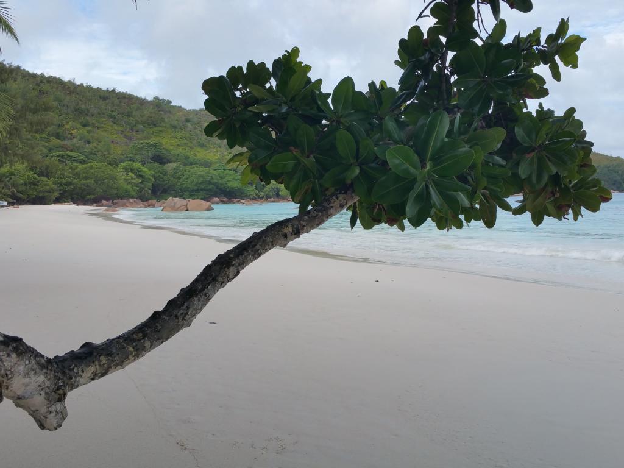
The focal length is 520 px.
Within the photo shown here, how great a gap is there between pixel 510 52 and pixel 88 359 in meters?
1.27

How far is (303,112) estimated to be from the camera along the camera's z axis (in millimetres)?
1439

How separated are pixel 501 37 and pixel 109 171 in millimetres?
54159

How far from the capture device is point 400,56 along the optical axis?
1.64 m

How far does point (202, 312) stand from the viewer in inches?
175

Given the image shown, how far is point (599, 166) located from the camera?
162ft

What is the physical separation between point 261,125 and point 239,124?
2.7 inches

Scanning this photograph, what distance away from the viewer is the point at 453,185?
1.03 meters

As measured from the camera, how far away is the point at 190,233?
677 inches

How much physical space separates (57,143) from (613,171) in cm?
6235

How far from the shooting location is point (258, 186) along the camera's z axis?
253 ft

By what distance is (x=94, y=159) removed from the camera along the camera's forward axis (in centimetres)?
5894

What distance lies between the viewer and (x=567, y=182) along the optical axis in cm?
148

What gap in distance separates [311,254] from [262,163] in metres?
9.04

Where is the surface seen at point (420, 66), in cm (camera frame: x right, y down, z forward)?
(32, -50, 154)

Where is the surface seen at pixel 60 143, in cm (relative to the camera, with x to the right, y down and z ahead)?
(-2906, -1046, 5978)

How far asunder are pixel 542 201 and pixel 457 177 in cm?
35

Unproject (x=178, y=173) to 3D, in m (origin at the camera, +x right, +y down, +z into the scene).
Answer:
(-16.53, -7.42, 63.91)

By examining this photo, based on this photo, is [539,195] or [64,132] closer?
[539,195]

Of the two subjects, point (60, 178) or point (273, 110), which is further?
point (60, 178)

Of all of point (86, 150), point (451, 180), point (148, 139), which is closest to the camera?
point (451, 180)

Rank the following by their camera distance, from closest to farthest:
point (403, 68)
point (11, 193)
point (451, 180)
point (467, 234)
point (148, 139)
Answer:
point (451, 180) → point (403, 68) → point (467, 234) → point (11, 193) → point (148, 139)

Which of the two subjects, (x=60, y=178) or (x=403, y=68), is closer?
(x=403, y=68)
